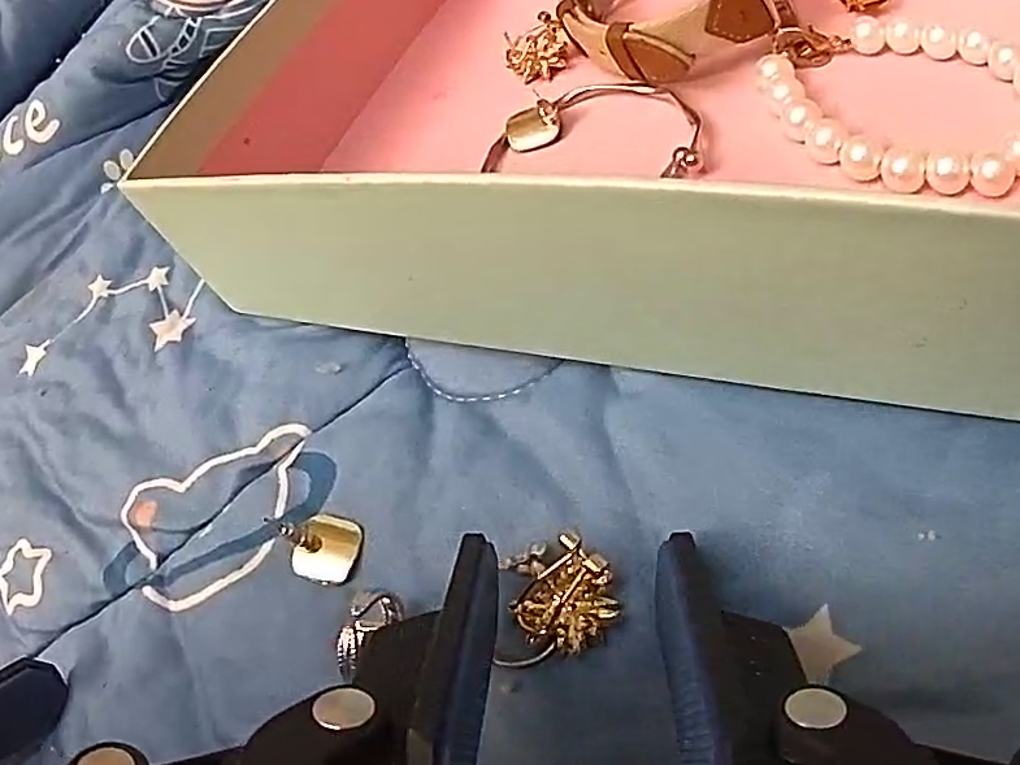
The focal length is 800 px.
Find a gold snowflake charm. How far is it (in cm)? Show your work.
Location: (563, 611)
Opposite edges: (516, 620), (612, 573)
Apparent size = √((612 - 516)² + (620 - 573)²) = 107 px
Actual size ≈ 1.8 cm
Distance = focal length × actual size / apparent size = 800 × 1.8 / 107 = 13.5 cm
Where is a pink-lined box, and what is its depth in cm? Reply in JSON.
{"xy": [339, 135], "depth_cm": 22.4}
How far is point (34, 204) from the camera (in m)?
0.240
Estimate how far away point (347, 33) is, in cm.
21.8
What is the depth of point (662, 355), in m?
0.140
